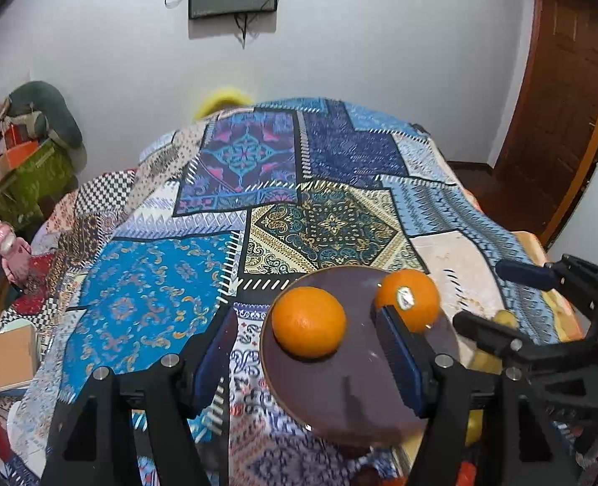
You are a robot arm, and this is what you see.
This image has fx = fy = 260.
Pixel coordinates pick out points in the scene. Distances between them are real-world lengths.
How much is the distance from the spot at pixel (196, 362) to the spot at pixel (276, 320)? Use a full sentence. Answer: In the real scene, the spot at pixel (196, 362) and the spot at pixel (276, 320) are separated by 0.131 m, point to point.
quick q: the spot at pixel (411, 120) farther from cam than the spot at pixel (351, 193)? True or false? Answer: true
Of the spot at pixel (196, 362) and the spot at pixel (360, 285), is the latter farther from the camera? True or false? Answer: true
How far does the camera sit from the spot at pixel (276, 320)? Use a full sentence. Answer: The camera sees the spot at pixel (276, 320) at a depth of 0.203 m.
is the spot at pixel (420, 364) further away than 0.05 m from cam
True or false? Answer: true
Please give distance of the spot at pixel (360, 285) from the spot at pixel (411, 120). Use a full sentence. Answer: The distance from the spot at pixel (360, 285) to the spot at pixel (411, 120) is 1.569 m.
